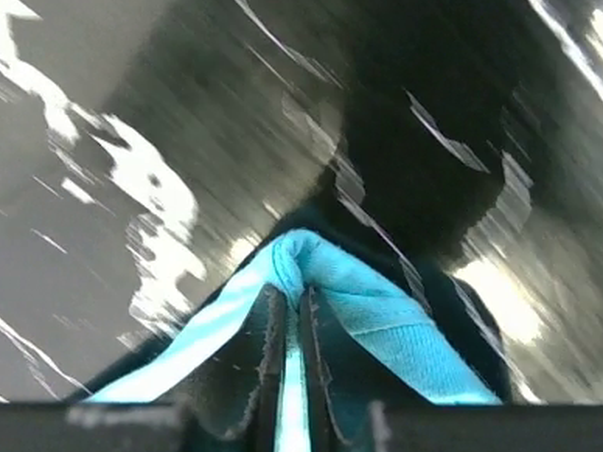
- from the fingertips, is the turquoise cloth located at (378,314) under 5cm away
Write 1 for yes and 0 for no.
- 1
